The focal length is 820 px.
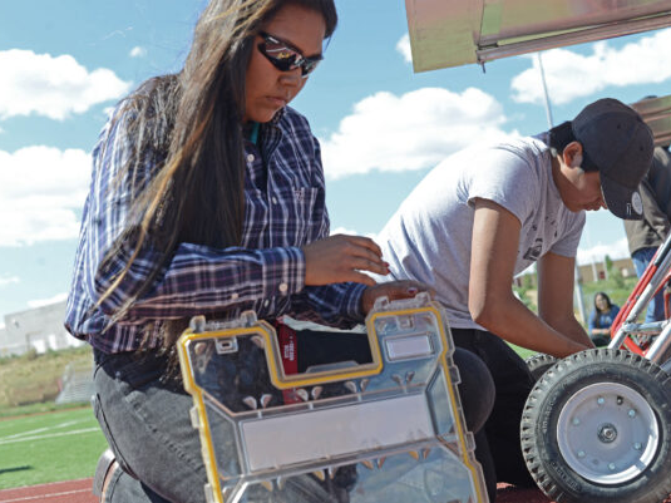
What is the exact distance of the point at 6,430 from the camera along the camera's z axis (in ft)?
69.4

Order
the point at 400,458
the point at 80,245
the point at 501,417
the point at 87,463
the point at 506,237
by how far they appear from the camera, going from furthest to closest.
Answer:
the point at 87,463, the point at 501,417, the point at 506,237, the point at 80,245, the point at 400,458

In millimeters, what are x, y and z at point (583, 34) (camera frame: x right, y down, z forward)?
(907, -793, 2966)

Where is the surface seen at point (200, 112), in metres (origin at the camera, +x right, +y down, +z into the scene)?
(-0.28, -0.28, 1.67)

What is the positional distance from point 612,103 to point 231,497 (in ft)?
6.58

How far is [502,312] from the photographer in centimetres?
251

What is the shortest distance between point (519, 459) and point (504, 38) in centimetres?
157

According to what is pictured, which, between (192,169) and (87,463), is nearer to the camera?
(192,169)

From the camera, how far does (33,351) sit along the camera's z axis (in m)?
51.0

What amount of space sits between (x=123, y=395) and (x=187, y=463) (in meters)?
0.22

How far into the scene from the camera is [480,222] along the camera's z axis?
2.57 m

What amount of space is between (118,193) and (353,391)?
1.98ft

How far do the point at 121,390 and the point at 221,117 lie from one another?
616 millimetres

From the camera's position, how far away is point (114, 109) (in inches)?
71.2

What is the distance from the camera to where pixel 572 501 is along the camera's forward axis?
7.68ft

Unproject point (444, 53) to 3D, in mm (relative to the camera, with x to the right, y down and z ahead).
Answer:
(394, -715, 2938)

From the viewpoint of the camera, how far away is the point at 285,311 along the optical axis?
2.01 m

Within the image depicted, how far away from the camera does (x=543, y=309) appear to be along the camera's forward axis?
134 inches

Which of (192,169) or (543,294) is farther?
(543,294)

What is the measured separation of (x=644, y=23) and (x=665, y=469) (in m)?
1.59

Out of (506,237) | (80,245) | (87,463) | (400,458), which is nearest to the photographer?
(400,458)

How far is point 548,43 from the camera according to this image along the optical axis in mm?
2978

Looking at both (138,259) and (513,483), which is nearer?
(138,259)
